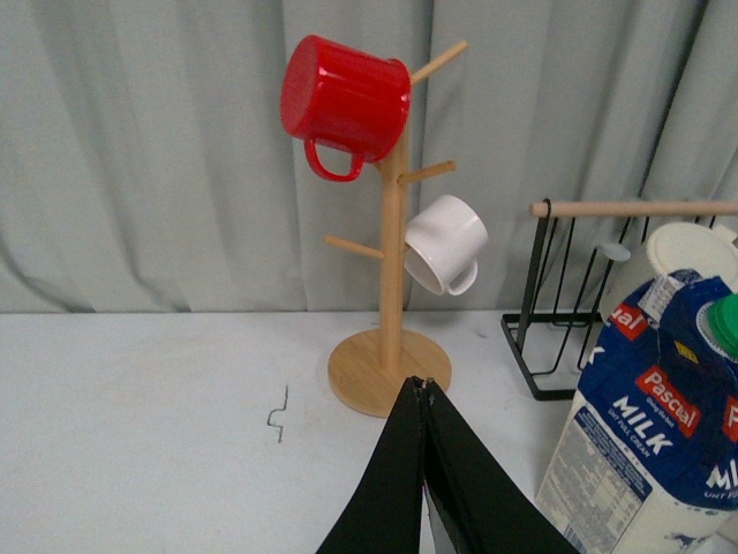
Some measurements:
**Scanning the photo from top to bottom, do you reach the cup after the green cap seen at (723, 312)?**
No.

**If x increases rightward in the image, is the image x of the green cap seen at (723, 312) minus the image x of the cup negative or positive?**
Positive.

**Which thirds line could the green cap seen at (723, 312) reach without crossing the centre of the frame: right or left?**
Right.

